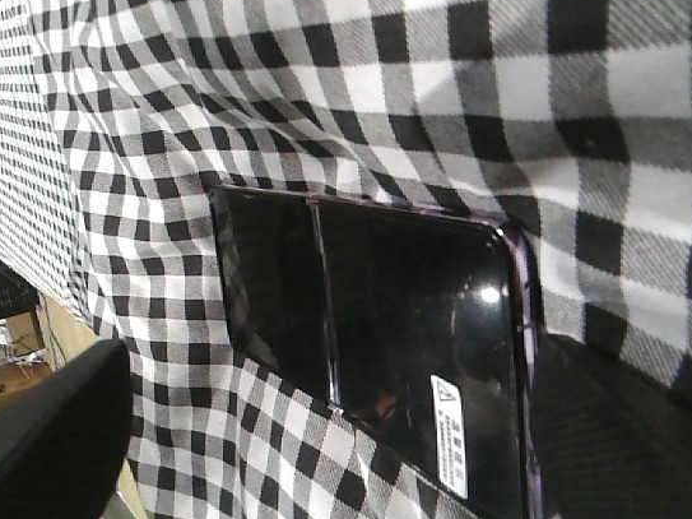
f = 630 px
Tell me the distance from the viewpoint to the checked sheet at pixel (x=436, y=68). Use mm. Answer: 112 millimetres, roughly.
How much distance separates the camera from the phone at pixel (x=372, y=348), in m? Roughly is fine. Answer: 0.18 metres or so.
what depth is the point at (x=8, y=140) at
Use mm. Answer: Roughly 796 millimetres from the viewpoint.
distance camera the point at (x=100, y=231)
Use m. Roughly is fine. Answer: About 0.29 metres.
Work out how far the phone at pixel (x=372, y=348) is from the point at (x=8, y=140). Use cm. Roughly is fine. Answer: About 78 centimetres apart.
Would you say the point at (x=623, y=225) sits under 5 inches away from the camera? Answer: Yes
